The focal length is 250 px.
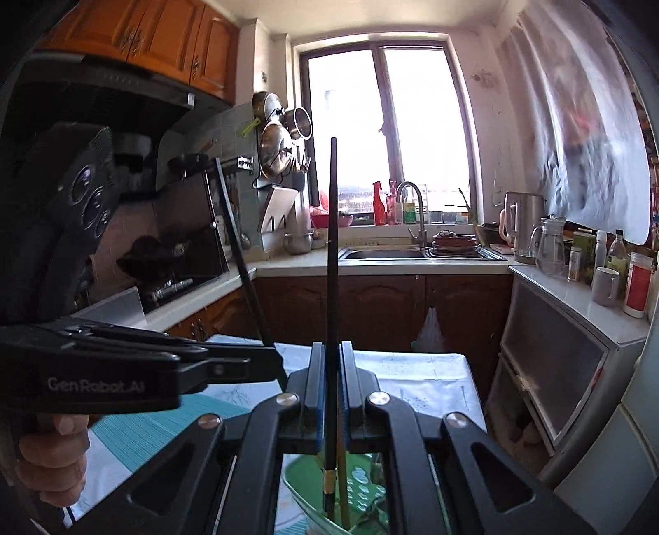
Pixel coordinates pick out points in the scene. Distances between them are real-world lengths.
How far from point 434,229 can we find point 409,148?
0.554 meters

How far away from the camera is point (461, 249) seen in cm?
100.5

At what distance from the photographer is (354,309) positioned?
38.67 inches

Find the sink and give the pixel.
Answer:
[383,253]

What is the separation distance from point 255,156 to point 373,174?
741mm

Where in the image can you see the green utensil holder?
(305, 482)

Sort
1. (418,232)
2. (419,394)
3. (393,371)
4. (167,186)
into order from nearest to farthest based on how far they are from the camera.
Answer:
1. (419,394)
2. (393,371)
3. (167,186)
4. (418,232)

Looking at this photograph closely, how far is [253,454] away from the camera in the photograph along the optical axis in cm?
5.4

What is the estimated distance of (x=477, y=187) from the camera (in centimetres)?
124.6

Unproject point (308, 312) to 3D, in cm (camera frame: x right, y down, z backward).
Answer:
(-9.5, 12.1, -103.0)

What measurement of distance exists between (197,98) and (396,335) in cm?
137.8

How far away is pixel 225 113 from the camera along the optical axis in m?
1.008

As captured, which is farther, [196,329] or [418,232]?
[418,232]

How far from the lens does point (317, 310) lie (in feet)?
3.339

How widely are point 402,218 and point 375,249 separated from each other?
266 mm

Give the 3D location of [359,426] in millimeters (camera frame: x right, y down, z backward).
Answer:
(9, 46, -72)

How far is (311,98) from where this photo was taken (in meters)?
1.342

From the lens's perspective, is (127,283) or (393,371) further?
(127,283)

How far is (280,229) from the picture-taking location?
1312 millimetres
